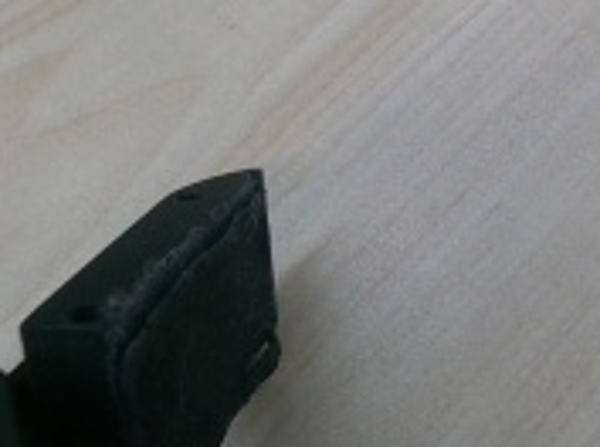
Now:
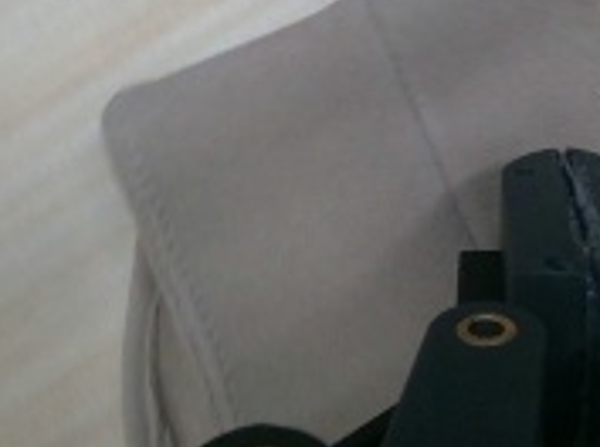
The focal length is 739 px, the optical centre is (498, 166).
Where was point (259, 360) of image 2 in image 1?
out of view
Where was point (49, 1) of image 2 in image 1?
out of view
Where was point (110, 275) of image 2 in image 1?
out of view
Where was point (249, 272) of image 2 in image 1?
out of view
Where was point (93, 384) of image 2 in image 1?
out of view
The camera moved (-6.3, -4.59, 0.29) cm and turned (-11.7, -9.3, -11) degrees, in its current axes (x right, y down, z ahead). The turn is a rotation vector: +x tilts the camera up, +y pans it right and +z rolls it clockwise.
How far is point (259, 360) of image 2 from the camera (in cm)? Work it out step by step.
Same point in image 1: out of view, so can't triangulate
Estimated depth ≈ 9.7 cm
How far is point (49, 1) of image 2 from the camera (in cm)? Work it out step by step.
Same point in image 1: out of view, so can't triangulate
Estimated depth ≈ 13.7 cm
